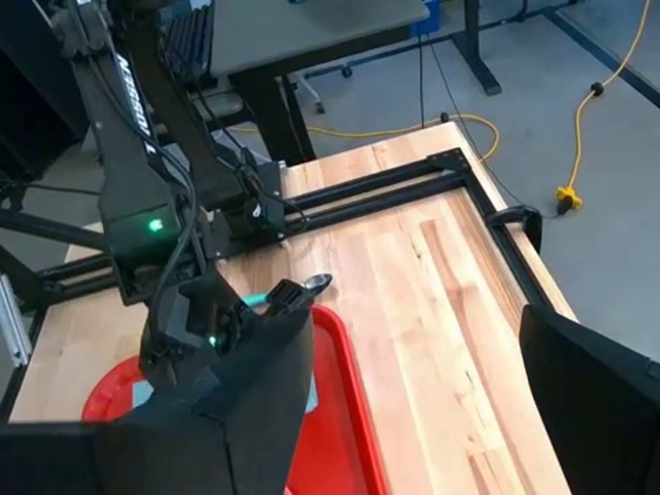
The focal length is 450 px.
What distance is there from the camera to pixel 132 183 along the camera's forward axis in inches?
15.11

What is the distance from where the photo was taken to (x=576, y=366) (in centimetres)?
7.5

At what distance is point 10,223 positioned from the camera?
663 mm

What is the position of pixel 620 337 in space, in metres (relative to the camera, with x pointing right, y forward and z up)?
(0.946, 1.357, -0.294)

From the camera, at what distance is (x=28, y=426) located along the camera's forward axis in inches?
1.48

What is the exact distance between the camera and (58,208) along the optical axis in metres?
2.501

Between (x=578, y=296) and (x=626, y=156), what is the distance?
0.819 m

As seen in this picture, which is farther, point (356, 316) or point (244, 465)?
point (356, 316)

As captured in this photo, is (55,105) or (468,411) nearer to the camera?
(468,411)

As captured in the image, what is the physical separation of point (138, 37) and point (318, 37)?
527 mm

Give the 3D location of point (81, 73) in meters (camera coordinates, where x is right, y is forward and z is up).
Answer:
(-0.209, 0.395, 0.148)

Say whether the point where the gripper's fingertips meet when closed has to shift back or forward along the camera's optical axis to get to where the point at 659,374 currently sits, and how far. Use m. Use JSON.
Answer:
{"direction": "back", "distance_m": 0.043}

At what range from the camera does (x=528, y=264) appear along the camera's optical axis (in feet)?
1.928

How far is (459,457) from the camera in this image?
0.467 m

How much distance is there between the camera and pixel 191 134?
1.911 ft

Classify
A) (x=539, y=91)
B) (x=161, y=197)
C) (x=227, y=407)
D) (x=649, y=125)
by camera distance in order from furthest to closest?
(x=539, y=91)
(x=649, y=125)
(x=161, y=197)
(x=227, y=407)

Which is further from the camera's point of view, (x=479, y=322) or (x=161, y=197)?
(x=479, y=322)

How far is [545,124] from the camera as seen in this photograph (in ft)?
6.983

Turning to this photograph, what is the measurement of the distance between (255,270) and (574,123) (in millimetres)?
2004

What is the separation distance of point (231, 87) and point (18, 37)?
2.101 meters

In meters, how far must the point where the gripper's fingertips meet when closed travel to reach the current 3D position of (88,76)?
0.400

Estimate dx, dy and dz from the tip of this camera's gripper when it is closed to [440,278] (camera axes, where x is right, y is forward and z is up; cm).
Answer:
(13.8, 51.6, -2.6)

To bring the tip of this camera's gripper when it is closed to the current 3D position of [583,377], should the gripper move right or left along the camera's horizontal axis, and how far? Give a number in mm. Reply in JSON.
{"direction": "right", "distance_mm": 23}

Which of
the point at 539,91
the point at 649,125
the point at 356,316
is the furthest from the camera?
the point at 539,91

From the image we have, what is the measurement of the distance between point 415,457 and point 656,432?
47.4 cm

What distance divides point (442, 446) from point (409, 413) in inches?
2.06

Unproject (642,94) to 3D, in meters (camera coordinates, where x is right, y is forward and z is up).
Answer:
(1.581, 2.093, 0.776)
